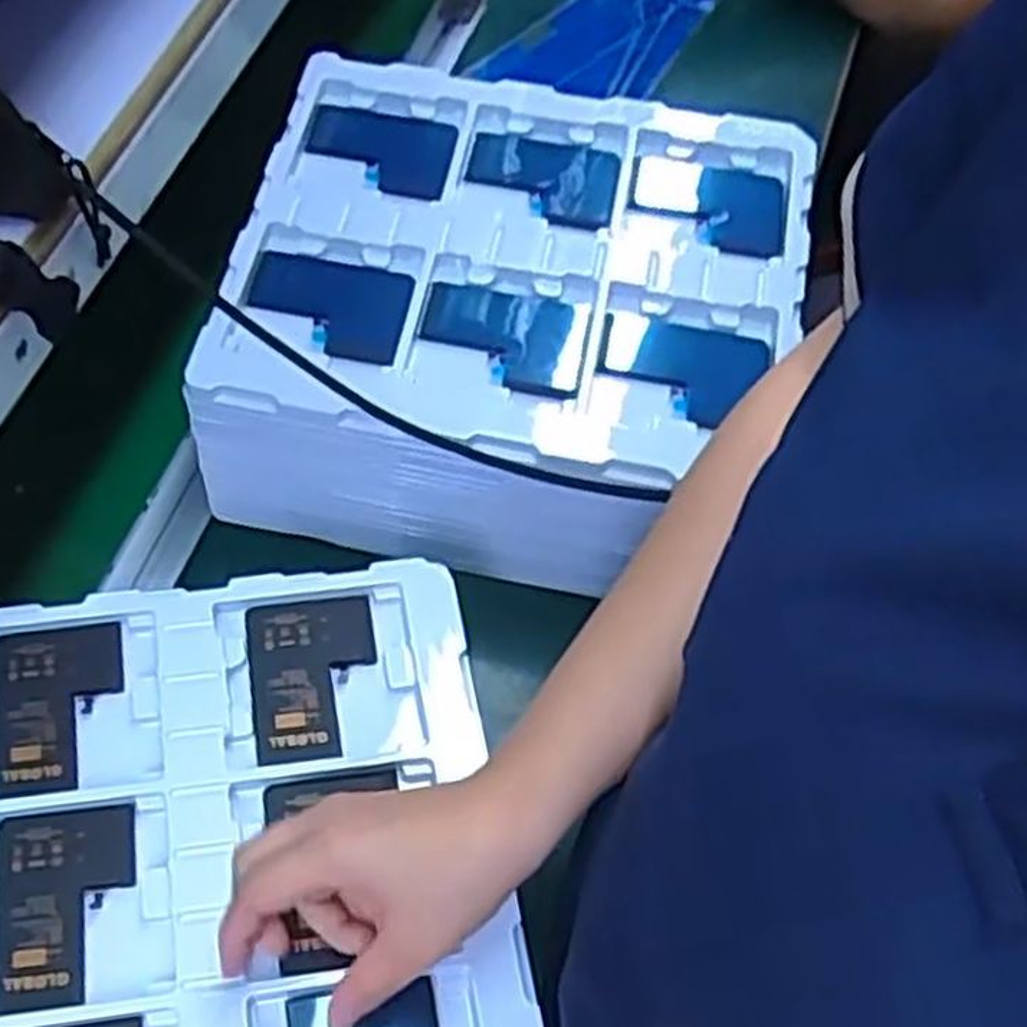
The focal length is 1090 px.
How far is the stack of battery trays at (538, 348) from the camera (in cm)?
66.7
